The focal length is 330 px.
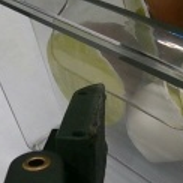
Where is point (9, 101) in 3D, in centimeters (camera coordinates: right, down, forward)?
(-4.3, 0.5, 17.8)

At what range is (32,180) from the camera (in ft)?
0.225

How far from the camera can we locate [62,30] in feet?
0.333

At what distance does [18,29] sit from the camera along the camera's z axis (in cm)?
15.2

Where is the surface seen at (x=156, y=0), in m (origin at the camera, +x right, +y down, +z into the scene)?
(0.027, -0.037, 0.134)

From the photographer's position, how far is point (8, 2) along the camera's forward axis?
0.384 feet

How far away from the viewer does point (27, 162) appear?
7.5cm

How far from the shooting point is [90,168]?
0.077 metres

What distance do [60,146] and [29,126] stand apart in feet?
0.385

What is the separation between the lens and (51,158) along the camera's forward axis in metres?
0.076

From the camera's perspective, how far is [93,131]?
3.09 inches

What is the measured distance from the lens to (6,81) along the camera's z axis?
170 mm

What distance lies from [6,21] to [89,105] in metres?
0.077

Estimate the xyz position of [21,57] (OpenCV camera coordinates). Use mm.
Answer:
(-33, -16, 161)
